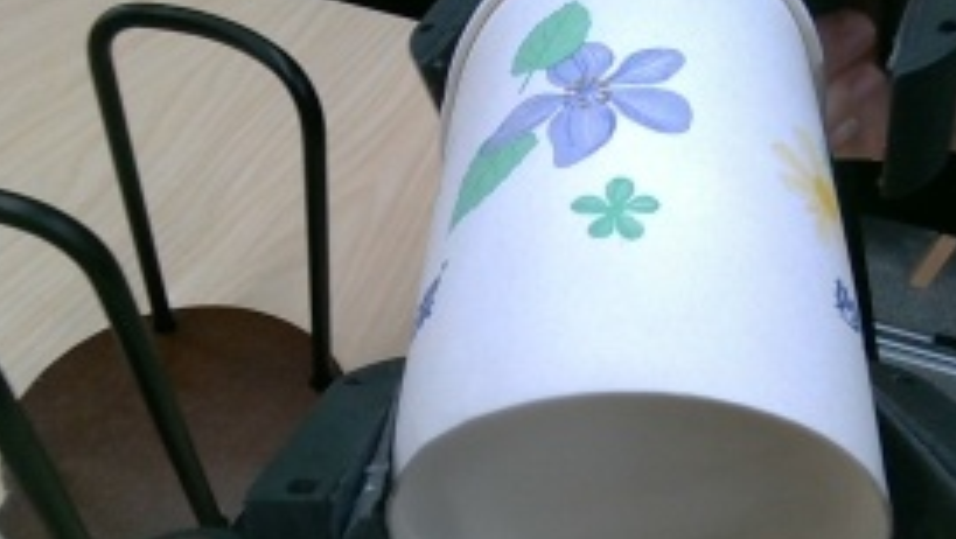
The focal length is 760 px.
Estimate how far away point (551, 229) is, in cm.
7.0
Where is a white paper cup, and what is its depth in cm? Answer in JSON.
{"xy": [639, 512], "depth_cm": 7.1}
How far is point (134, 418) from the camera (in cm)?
24.9
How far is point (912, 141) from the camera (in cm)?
10.9
